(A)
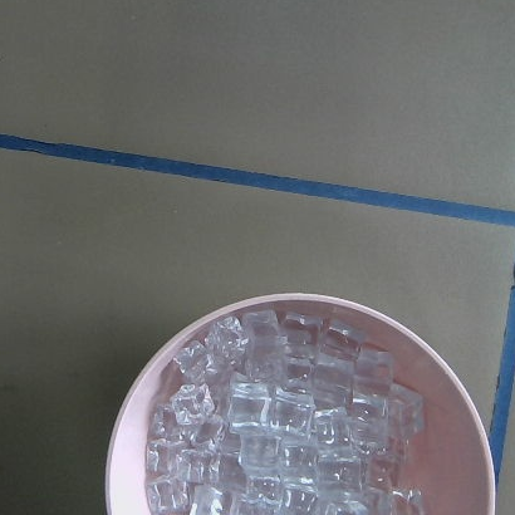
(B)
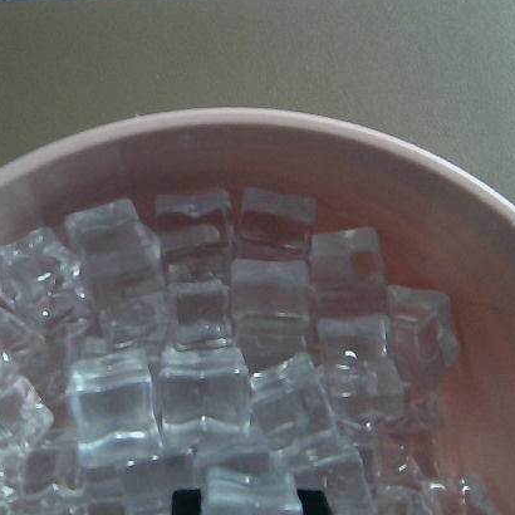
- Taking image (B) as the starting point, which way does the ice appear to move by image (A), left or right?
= right
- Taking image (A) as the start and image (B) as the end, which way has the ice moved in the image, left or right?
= left
